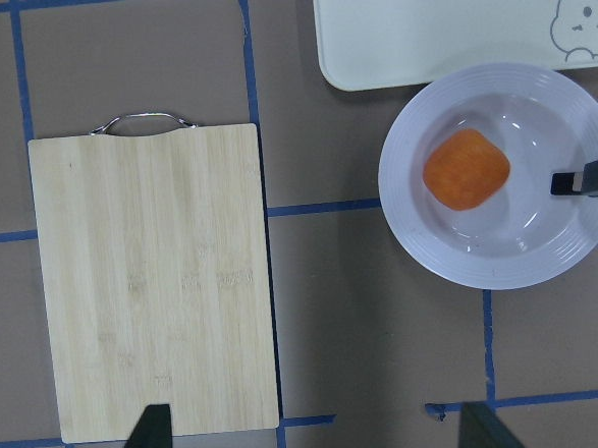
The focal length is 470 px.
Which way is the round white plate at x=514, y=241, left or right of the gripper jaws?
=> right
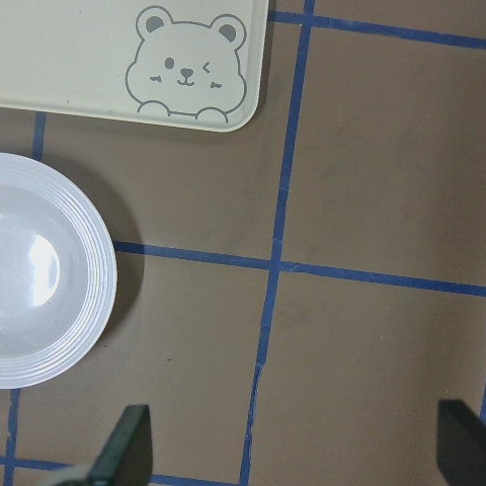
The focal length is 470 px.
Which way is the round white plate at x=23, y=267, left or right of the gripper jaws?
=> left
